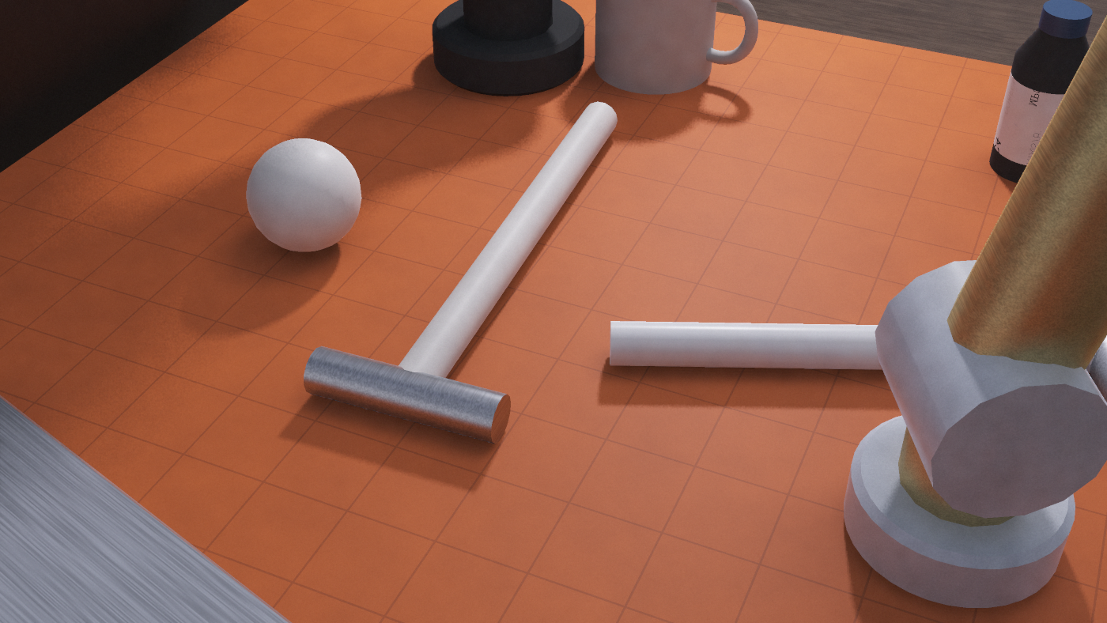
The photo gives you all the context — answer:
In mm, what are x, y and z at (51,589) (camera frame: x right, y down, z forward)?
(-230, 127, 594)

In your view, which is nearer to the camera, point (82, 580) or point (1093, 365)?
point (82, 580)

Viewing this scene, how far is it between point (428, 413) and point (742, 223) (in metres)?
0.274

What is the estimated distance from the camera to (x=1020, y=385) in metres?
0.521

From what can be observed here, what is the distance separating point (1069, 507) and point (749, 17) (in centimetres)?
47.0

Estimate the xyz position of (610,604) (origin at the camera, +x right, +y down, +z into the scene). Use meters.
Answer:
(0.026, 0.136, 0.601)

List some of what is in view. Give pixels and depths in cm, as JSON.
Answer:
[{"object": "mug", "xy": [663, 43], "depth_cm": 95.1}, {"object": "hammer", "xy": [464, 311], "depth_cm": 73.4}]

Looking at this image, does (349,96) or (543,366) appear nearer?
(543,366)

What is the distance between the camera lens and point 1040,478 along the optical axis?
55.6 cm

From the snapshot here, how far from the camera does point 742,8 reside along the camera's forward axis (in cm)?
94.4

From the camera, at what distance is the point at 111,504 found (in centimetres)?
63.5

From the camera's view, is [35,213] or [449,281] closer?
[449,281]

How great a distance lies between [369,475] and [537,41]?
0.426 m

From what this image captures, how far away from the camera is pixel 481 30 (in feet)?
3.188

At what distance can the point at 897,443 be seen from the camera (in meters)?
0.634

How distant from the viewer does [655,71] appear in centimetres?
96.6

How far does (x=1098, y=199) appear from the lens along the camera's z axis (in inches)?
19.23

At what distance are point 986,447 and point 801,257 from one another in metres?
0.289
